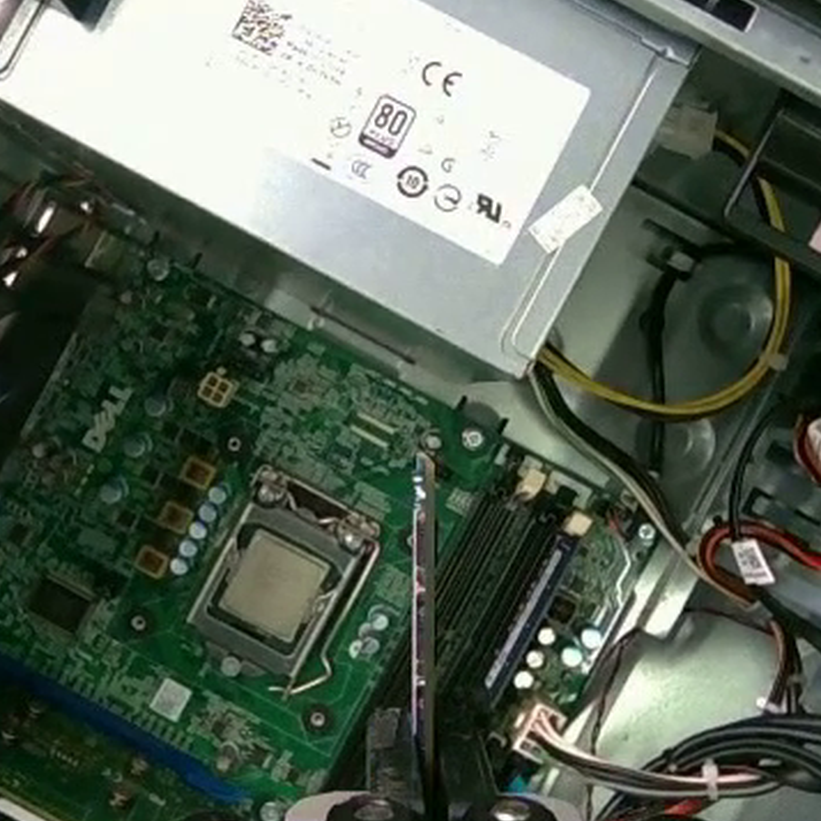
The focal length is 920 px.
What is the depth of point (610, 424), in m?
0.344
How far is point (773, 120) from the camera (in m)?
0.194
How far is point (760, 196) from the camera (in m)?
0.211
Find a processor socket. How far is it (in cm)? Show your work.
Position in the image: (290, 566)
Edge pixels: (244, 660), (325, 498)
Span in pixels = √((325 − 244)² + (660 − 498)²) = 181 px
Physical span ≈ 6.6 cm
Depth = focal length × physical span / span in pixels = 920 × 6.6 / 181 = 33.5 cm
